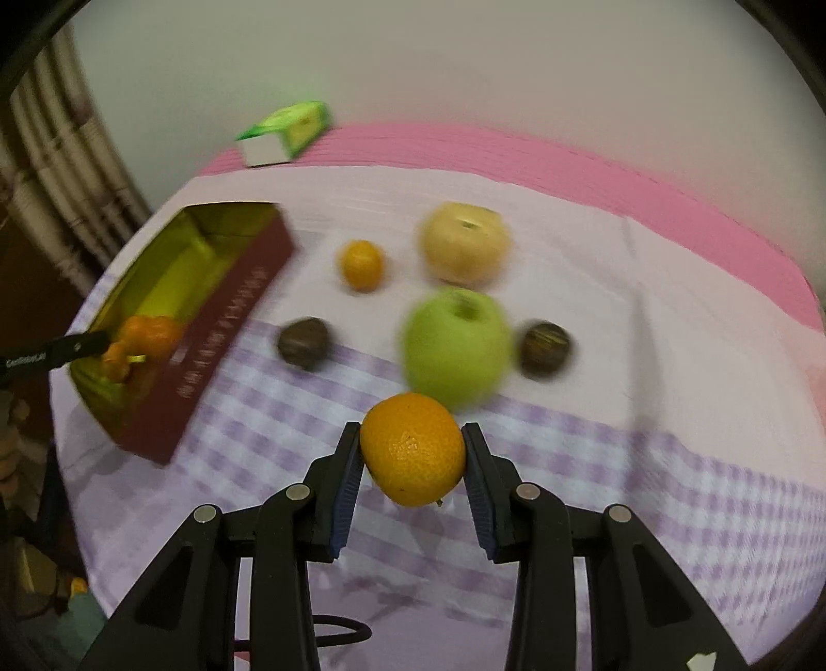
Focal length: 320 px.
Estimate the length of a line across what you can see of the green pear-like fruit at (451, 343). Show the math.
Physical span ≈ 5.5 cm
Opposite edges: (408, 320), (506, 372)
Span in pixels = √((506 − 408)² + (372 − 320)²) = 111 px
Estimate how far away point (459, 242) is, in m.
0.195
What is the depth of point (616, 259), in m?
0.236
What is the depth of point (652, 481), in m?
0.135
